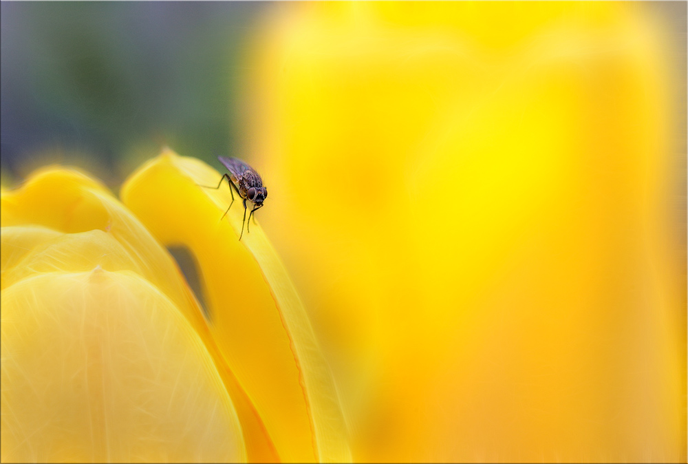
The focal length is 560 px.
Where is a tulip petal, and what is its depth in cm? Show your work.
Position in the image: (245, 305)
Endpoints: (160, 156), (336, 459)
Size in pixels = sqrt((336 - 160)^2 + (459 - 156)^2) = 350 px
Real size ≈ 3.5 cm
Distance from the camera = focal length * real size / size in pixels = 560 * 3.5 / 350 = 5.6 cm
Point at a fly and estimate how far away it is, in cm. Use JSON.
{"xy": [243, 186], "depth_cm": 5.6}
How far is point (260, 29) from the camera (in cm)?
5.9
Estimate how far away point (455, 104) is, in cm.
5.8
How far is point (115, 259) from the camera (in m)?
0.054
